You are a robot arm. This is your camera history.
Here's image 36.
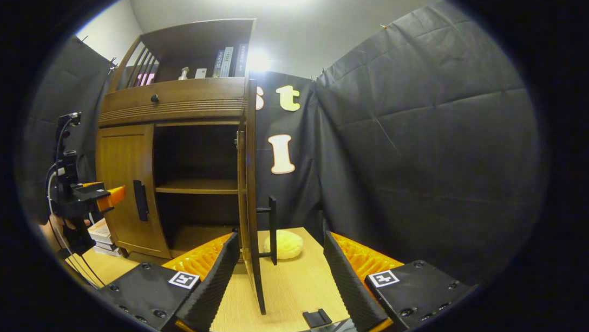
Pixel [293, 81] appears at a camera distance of 140 centimeters.
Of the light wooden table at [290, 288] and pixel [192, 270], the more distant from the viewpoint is the light wooden table at [290, 288].
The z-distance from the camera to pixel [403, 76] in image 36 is 56 centimeters.
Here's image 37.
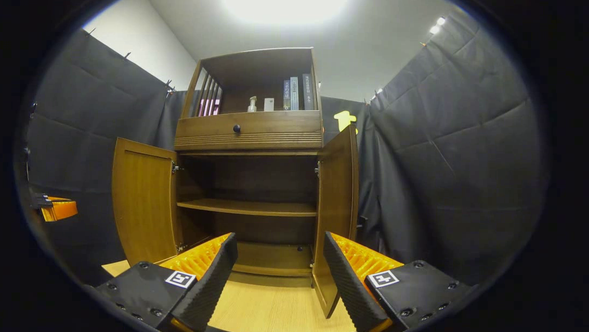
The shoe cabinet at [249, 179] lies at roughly 90 centimeters from the camera.
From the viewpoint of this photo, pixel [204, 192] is 76 centimeters away.
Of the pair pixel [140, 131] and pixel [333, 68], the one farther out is pixel [333, 68].
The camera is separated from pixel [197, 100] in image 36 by 42 centimeters.
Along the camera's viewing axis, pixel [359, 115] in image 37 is 147 centimeters out.
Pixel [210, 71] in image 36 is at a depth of 68 centimeters.
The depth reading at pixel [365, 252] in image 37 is 10 centimeters.
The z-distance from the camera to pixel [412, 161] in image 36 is 58 centimeters.
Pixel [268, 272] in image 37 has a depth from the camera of 55 centimeters.
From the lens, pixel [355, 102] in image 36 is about 89 centimeters away.
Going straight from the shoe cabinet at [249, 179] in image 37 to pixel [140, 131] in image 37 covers 91 centimeters.
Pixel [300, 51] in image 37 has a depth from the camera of 65 centimeters.
